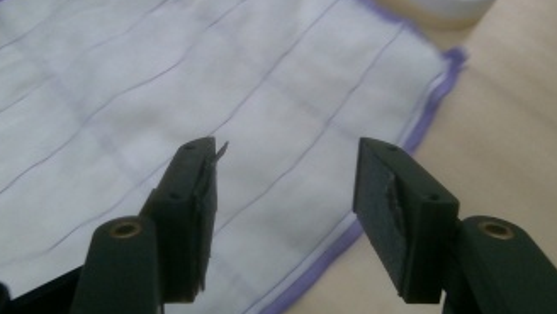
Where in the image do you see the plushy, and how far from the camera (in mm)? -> I can't spot any plushy.
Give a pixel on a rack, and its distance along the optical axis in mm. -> I can't answer that: there isn't a rack in the photo.
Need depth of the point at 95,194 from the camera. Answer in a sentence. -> The depth is 174 mm.
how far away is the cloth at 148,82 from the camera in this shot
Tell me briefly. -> Depth: 202 mm.
